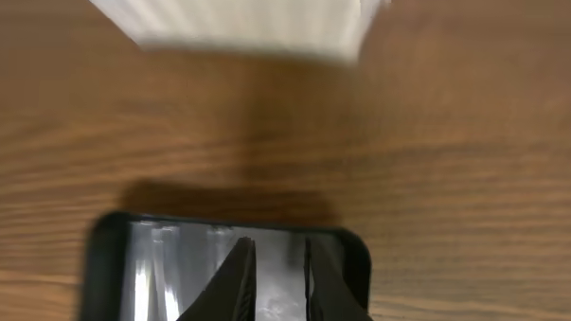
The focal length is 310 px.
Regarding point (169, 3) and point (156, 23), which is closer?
point (169, 3)

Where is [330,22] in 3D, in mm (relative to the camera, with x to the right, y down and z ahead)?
(32, -99, 220)

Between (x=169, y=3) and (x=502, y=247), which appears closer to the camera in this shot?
(x=169, y=3)

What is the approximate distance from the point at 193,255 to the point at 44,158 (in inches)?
5.80

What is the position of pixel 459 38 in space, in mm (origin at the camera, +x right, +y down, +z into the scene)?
(140, -98, 248)

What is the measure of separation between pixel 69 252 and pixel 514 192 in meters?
0.346

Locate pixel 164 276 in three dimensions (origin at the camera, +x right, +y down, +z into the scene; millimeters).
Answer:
(-91, 86, 229)

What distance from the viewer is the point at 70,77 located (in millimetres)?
253

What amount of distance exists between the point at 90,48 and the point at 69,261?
174 millimetres

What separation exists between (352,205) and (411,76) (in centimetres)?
11.2

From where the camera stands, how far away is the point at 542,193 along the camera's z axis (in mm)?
234

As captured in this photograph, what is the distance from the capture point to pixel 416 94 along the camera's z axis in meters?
0.244

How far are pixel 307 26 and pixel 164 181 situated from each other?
16.1 cm

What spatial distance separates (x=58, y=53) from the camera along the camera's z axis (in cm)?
25.6

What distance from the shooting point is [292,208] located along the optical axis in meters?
0.237

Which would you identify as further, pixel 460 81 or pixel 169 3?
pixel 460 81

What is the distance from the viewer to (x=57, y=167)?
0.245m

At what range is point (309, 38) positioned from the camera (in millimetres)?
239

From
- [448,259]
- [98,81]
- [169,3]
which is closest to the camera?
[169,3]

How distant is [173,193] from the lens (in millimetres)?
240

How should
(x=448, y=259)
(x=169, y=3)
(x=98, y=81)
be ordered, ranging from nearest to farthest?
(x=169, y=3)
(x=448, y=259)
(x=98, y=81)

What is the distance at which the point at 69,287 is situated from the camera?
0.771 feet

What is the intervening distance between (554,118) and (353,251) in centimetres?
19.2
